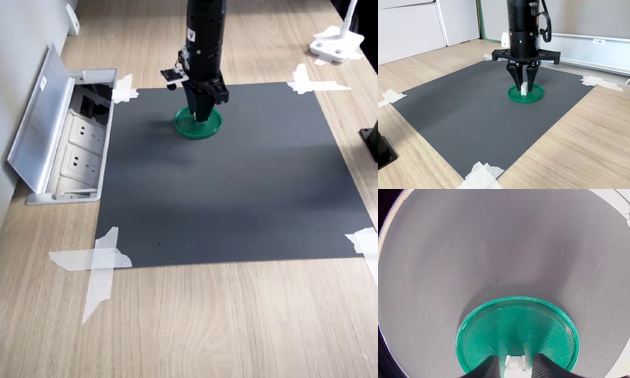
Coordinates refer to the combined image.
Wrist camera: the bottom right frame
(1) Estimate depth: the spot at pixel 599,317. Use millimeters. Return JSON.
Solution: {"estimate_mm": 85}
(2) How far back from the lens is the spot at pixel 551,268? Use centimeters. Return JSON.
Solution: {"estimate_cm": 9.1}
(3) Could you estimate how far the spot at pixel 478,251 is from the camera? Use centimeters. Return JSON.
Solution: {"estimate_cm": 9.5}
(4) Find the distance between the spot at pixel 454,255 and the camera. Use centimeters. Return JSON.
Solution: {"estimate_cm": 9.7}
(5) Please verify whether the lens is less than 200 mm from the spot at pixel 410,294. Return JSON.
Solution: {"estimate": true}
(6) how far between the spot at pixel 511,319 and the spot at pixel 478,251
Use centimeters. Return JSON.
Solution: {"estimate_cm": 4.8}
